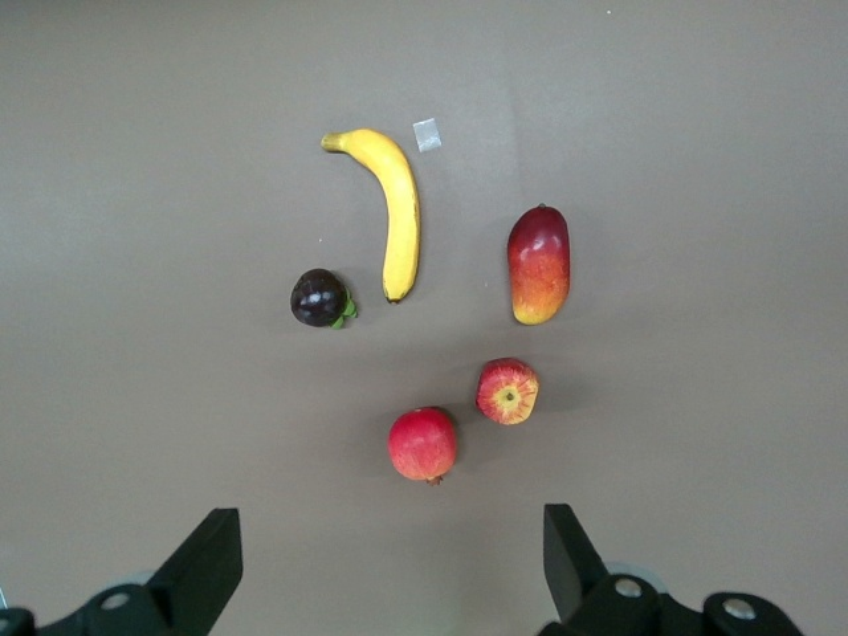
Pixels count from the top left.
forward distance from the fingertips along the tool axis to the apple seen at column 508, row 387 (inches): 14.4
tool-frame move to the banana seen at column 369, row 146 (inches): 2.0 to the left, 8.3 up, 14.9 forward
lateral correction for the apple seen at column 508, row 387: right
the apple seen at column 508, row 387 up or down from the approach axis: down
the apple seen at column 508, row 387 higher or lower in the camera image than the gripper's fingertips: higher
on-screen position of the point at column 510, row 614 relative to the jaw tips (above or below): below
